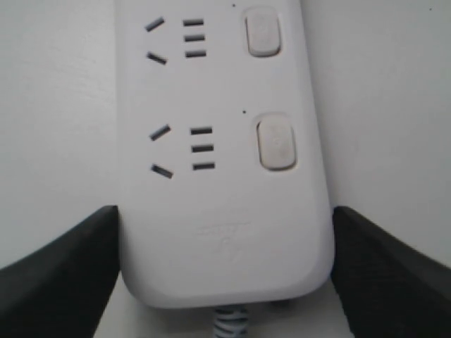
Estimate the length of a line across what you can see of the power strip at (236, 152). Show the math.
True span ≈ 6.6 cm
Endpoints: (121, 154), (321, 151)
Span in pixels = √((321 - 121)² + (154 - 151)²) = 200 px
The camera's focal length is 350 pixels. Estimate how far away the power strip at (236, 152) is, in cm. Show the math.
Depth = focal length × true span / span in pixels = 350 × 6.6 / 200 = 11.6 cm
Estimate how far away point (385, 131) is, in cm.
14.7
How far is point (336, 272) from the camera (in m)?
0.115
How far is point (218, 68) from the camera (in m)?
0.117
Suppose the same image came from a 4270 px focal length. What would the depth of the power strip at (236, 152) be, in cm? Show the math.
Depth = focal length × true span / span in pixels = 4270 × 6.6 / 200 = 140.9 cm
